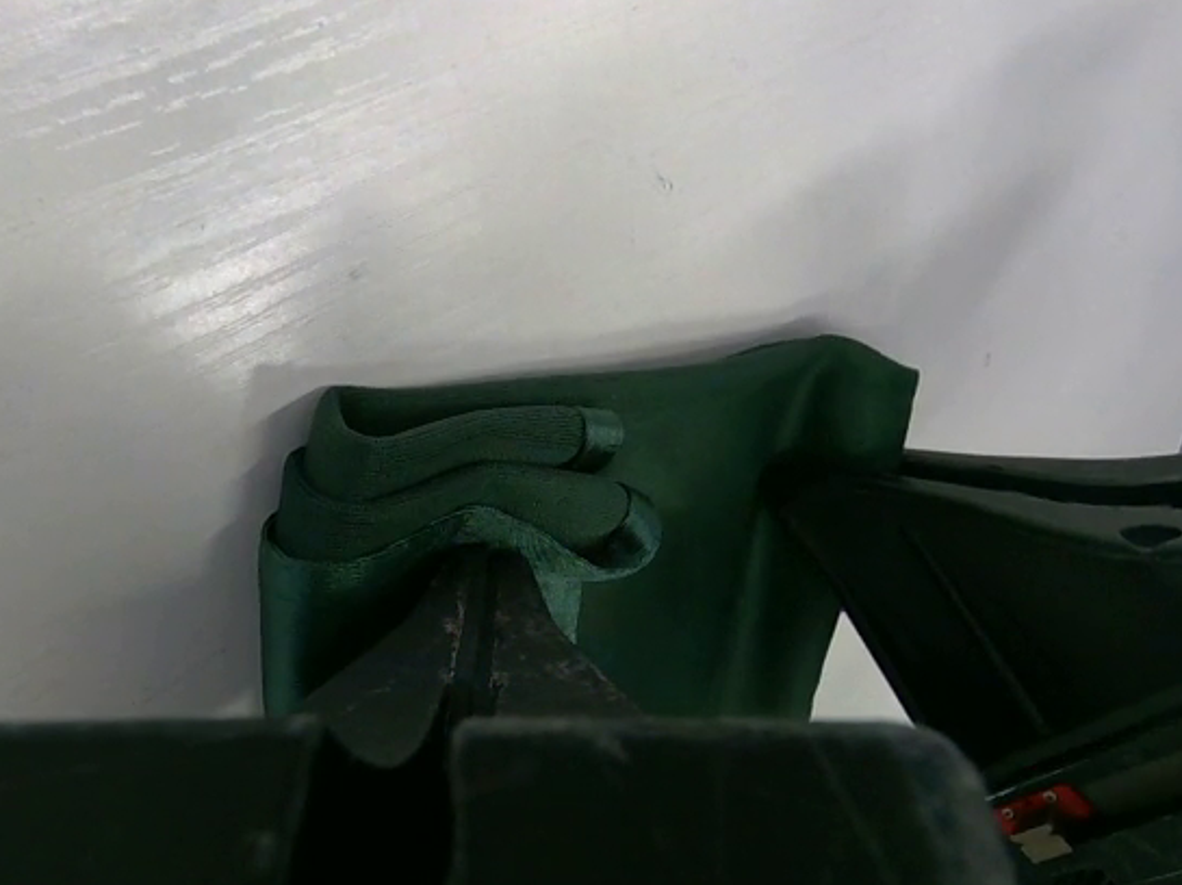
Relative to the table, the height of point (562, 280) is 0.00 m.
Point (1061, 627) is 0.07 m above the table.
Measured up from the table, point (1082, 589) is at 0.07 m.
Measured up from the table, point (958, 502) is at 0.05 m.
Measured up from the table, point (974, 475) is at 0.04 m.
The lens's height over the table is 0.11 m.
